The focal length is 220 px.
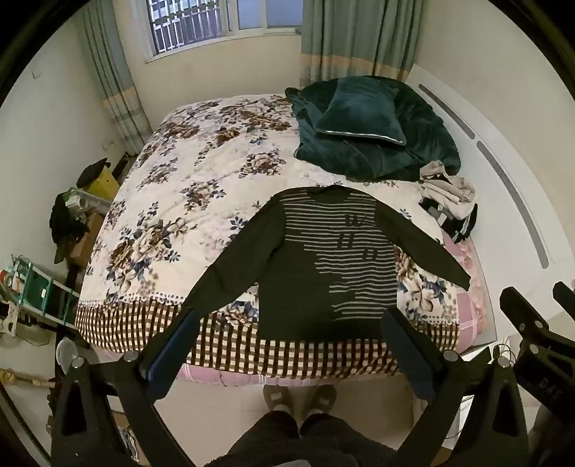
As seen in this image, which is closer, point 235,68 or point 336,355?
point 336,355

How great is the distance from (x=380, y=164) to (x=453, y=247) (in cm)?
42.1

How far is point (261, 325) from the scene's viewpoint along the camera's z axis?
529 mm

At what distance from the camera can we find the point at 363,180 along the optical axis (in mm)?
788

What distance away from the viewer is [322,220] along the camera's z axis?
70.0cm

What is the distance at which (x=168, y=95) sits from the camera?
1.17 metres

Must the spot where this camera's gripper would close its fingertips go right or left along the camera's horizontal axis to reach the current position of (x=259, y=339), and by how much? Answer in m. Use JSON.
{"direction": "left", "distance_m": 0.077}

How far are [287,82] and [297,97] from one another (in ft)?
1.25

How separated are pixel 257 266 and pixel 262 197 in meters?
0.26

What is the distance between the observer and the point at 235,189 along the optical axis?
75.2 centimetres

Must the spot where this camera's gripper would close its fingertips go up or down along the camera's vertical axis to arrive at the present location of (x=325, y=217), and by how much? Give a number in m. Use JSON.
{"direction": "up", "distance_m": 0.123}

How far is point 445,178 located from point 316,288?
2.226ft

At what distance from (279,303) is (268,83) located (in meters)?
1.40

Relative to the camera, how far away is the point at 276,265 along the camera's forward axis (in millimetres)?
616

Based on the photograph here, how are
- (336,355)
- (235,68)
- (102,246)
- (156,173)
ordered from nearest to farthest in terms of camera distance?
(336,355) → (102,246) → (156,173) → (235,68)

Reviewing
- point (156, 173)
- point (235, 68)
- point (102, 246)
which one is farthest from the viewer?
point (235, 68)

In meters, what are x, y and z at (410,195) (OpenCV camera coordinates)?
(0.480, -0.194, 0.769)

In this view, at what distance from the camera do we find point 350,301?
1.854 ft

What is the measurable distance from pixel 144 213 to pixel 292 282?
0.61 m

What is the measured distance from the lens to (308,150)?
0.82 meters

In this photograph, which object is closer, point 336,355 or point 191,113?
point 336,355

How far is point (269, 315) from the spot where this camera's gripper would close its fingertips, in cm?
44.1

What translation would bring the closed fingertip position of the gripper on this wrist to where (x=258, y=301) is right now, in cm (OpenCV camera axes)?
(-8.4, 11.6, 43.0)

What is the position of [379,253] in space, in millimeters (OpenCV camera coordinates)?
(277, 29, 642)

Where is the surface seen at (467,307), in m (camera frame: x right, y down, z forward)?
(0.607, 0.218, 0.548)

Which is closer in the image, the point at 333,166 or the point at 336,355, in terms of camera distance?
the point at 336,355

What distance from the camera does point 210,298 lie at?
21.72 inches
